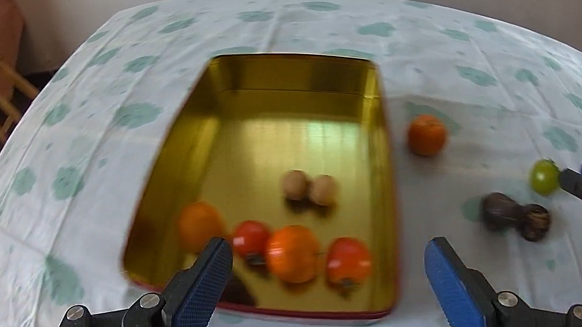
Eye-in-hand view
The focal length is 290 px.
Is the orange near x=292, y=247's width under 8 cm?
Yes.
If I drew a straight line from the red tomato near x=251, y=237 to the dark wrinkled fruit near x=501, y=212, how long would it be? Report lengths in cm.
19.4
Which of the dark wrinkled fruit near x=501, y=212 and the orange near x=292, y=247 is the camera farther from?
dark wrinkled fruit
